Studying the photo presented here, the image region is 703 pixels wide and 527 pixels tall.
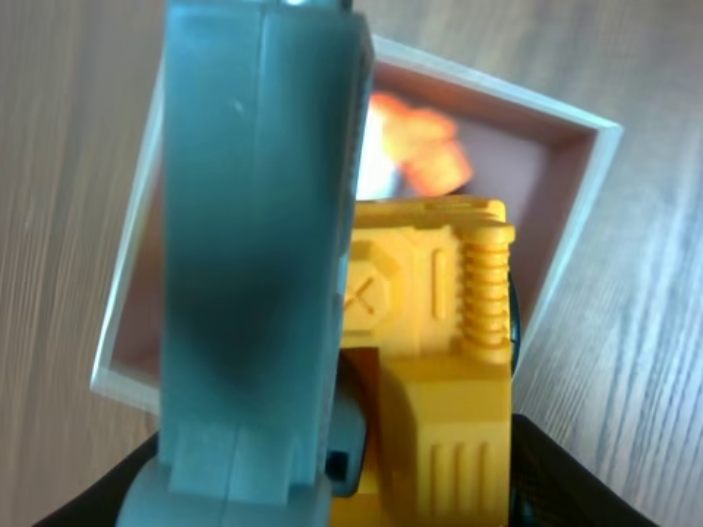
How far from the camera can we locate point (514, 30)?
0.275 metres

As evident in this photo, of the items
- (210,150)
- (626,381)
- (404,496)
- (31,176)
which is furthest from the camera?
(31,176)

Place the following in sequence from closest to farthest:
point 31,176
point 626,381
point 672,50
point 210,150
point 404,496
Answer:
1. point 210,150
2. point 404,496
3. point 672,50
4. point 626,381
5. point 31,176

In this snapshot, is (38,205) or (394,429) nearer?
(394,429)

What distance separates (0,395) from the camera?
1.171 feet

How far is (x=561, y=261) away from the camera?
0.951 ft

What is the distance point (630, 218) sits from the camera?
283 millimetres

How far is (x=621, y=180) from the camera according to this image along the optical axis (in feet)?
0.920

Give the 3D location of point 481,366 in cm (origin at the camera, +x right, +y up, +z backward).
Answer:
(2.0, -1.6, -7.2)

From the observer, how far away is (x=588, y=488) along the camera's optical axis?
64mm

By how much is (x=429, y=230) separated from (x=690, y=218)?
0.918 feet

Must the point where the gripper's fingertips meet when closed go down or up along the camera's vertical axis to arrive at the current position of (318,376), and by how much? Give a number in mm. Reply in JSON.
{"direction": "up", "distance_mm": 20}

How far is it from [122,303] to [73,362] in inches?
5.60

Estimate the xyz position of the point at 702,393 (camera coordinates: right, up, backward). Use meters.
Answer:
(0.222, -0.082, -0.293)

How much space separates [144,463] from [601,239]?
0.943ft

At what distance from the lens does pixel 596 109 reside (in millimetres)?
276

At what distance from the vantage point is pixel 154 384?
253 millimetres

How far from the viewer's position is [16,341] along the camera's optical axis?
1.142 feet

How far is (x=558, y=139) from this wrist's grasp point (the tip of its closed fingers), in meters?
0.246

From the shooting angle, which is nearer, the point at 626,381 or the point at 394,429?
the point at 394,429

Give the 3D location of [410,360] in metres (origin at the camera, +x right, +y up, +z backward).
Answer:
(0.009, -0.015, -0.074)

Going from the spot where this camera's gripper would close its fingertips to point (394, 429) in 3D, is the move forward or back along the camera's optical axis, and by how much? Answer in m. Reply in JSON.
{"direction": "back", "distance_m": 0.021}

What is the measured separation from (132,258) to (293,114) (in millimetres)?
214

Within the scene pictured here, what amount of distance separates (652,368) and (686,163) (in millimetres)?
127

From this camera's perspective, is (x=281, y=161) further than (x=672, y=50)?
No

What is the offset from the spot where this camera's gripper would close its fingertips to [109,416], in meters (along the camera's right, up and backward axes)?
(-0.178, -0.078, -0.253)

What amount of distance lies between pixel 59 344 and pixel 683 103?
1.433 ft
